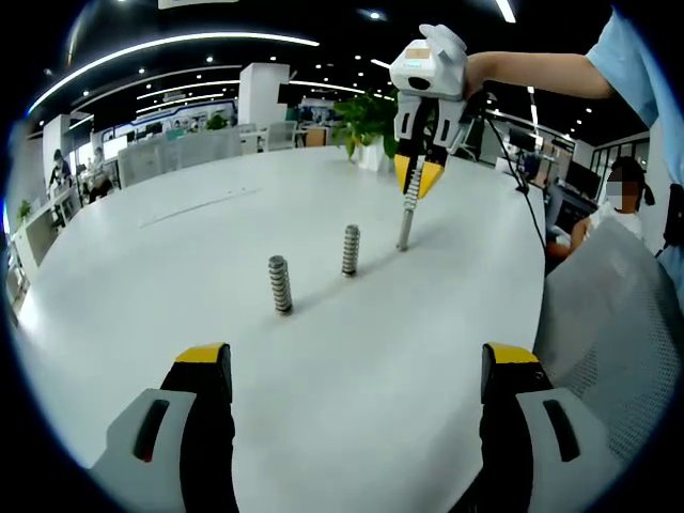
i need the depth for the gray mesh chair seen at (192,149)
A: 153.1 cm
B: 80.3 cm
B
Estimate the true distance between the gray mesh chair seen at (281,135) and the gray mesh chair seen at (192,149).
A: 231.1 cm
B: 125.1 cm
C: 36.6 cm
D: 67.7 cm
A
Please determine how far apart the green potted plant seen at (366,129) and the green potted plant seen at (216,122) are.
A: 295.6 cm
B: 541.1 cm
A
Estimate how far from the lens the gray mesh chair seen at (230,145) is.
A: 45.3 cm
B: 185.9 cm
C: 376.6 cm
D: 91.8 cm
D
